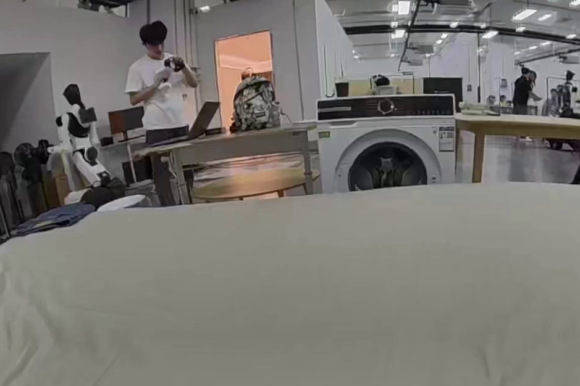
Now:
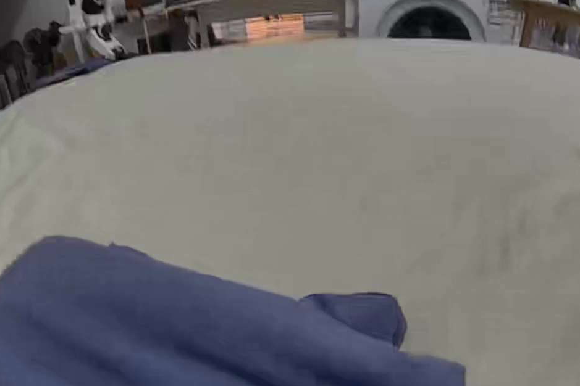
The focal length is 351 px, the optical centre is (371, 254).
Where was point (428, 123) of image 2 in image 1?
[350, 338]
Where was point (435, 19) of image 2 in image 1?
[392, 152]
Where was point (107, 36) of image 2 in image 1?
[93, 160]
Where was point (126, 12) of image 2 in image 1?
[111, 134]
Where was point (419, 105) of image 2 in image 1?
[347, 311]
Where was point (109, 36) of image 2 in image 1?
[94, 160]
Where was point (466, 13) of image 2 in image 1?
[419, 145]
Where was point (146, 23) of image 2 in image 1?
[130, 146]
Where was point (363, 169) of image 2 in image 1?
out of view
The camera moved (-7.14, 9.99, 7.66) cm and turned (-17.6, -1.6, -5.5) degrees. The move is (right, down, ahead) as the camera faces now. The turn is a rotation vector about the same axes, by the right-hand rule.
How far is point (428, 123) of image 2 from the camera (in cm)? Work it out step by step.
Match in image 1: (350, 338)
Lens distortion: too large to triangulate
Depth ≈ 32.4 cm
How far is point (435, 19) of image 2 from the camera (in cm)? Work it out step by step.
Match in image 1: (392, 152)
Lens distortion: too large to triangulate
Depth ≈ 120.0 cm
